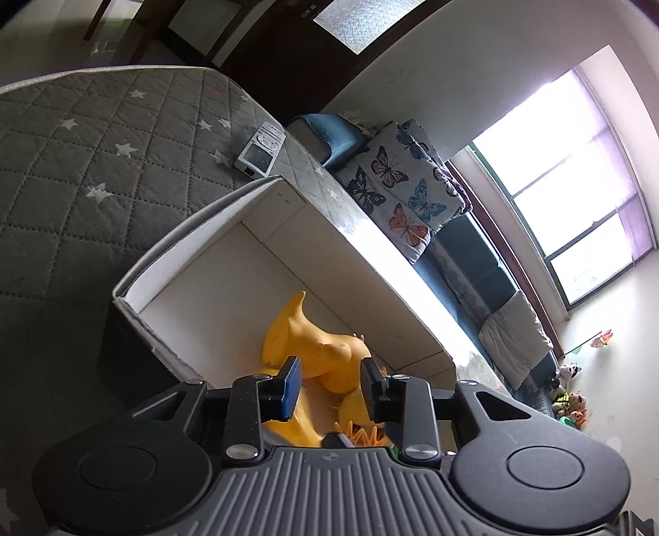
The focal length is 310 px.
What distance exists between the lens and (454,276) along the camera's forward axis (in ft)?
6.139

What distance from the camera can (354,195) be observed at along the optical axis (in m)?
1.446

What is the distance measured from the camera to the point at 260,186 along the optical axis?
0.218m

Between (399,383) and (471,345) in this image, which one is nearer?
(399,383)

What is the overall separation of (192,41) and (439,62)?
1815 millimetres

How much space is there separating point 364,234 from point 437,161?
132.2 centimetres

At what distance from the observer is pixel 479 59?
50.97 inches

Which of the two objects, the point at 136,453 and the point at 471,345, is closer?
the point at 136,453

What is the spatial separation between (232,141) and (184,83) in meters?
0.145

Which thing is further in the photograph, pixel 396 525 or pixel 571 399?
pixel 571 399

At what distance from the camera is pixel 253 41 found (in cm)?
158.5

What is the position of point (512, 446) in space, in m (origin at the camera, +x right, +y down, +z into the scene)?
(0.040, 0.035, 0.053)

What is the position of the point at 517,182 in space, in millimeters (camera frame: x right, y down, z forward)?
(1582, -904, 2157)

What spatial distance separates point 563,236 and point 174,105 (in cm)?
300.1

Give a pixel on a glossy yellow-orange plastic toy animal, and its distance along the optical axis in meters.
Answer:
(317,346), 0.205 meters

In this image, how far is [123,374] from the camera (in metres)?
0.134

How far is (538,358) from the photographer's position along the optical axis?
5.927 feet

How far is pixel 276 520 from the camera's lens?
0.133 feet

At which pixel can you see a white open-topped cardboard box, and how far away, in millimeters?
[264,256], 279 millimeters
